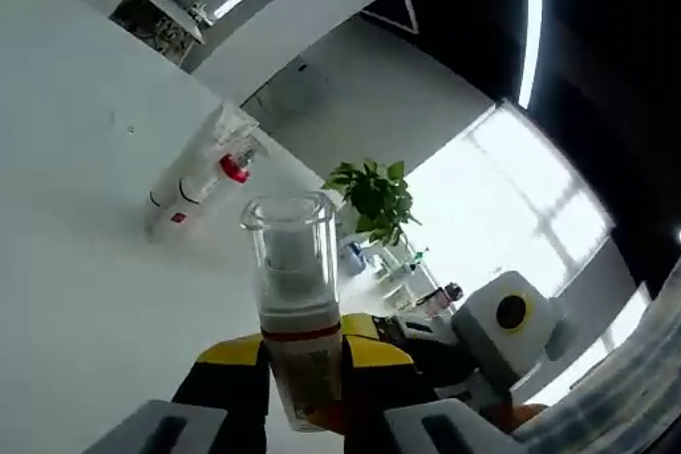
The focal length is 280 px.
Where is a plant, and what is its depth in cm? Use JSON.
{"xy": [380, 197], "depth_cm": 99.8}
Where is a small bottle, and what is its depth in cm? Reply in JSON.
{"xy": [294, 231], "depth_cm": 8.0}
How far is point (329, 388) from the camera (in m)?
0.09
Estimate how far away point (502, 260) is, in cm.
190.3
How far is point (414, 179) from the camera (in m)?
2.47
